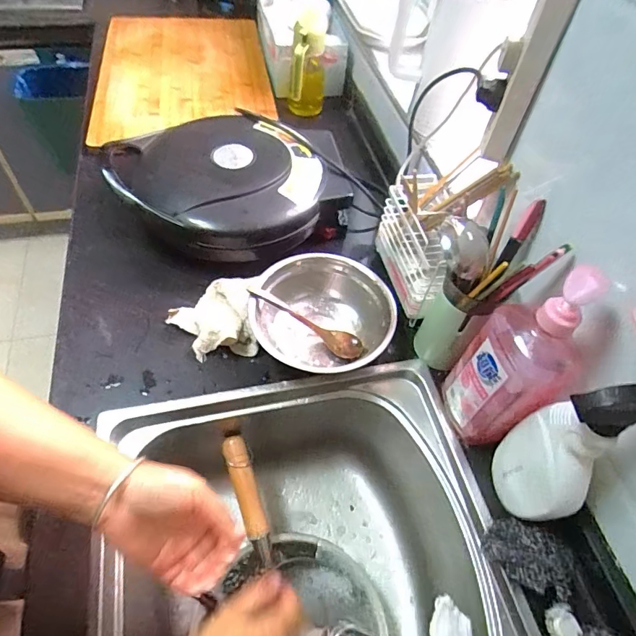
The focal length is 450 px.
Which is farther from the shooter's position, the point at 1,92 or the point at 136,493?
the point at 1,92

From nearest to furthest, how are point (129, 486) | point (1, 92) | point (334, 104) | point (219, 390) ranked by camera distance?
point (129, 486) → point (219, 390) → point (334, 104) → point (1, 92)

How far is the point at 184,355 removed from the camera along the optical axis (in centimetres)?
60.2

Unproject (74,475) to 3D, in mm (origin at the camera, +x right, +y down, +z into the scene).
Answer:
(-186, 120, 342)

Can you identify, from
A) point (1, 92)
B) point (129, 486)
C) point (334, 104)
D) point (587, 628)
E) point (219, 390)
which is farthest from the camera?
point (1, 92)

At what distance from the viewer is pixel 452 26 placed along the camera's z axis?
65.4cm

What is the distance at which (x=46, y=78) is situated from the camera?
1.23 m

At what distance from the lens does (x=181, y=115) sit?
948 millimetres

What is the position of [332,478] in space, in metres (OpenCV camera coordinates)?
(0.022, 0.250, 0.697)

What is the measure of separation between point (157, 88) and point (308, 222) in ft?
1.94

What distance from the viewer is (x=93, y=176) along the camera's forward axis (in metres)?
0.84

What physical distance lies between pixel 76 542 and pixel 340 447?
35.0 cm

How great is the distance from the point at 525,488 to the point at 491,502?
58 millimetres

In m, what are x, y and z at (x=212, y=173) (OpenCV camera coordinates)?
(-0.161, -0.220, 0.685)

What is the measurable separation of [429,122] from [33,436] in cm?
65.4

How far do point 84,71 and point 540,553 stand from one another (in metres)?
1.47

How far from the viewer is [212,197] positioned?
0.65 metres

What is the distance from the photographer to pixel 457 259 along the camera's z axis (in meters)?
0.44

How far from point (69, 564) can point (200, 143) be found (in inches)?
24.19

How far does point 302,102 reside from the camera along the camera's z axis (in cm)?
97.2

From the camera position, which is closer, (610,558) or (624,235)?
(610,558)

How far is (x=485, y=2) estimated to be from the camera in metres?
0.58
